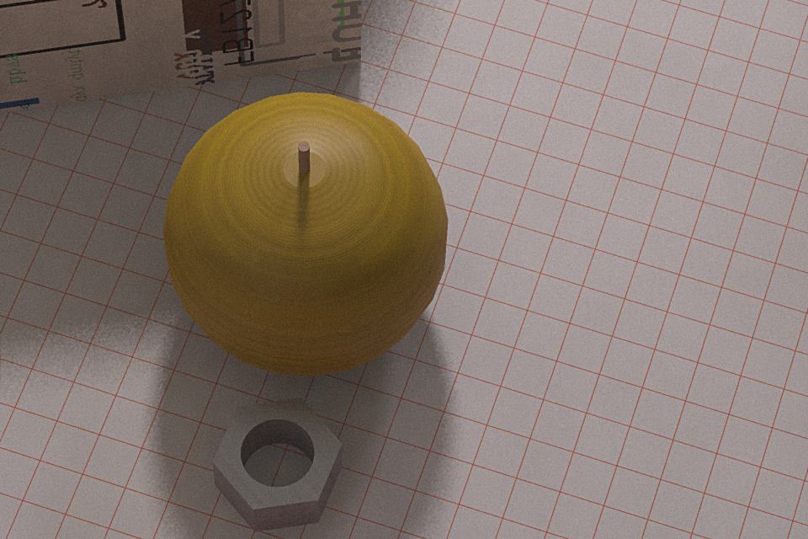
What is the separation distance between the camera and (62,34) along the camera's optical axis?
0.659 metres

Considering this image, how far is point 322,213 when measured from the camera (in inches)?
23.92

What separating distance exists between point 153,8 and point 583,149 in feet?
0.366

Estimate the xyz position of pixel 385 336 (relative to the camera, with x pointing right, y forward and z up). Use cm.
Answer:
(-0.4, 62.4, -1.5)

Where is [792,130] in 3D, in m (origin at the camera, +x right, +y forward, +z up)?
(0.096, 0.688, 0.034)

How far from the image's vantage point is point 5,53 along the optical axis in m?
0.661

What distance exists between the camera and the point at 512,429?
64.9 cm

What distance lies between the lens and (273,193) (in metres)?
0.609

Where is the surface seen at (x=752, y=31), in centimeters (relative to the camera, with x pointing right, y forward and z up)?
(8.8, 70.1, 6.0)

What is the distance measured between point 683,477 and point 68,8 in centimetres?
18.0

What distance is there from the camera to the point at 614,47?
698mm

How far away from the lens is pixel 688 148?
685mm

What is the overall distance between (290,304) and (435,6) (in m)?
0.123

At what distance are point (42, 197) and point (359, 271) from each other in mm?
103

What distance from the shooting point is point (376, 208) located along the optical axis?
2.006ft

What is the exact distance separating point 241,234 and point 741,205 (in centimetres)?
13.7

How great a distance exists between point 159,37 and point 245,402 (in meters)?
0.091

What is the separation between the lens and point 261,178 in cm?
61.1
